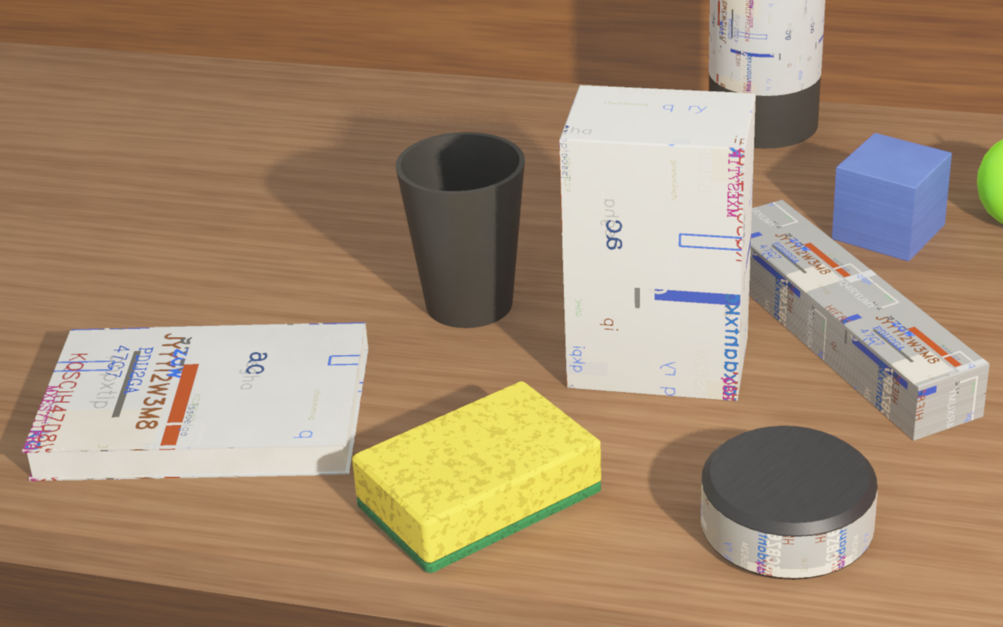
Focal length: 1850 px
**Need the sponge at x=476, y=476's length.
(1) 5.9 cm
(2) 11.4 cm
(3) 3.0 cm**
(2)

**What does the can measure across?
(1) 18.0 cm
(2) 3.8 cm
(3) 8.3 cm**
(3)

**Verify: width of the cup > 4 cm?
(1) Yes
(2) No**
(1)

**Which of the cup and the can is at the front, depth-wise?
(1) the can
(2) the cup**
(1)

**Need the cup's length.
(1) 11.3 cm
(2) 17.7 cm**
(1)

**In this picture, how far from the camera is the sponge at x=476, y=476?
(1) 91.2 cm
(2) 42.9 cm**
(1)

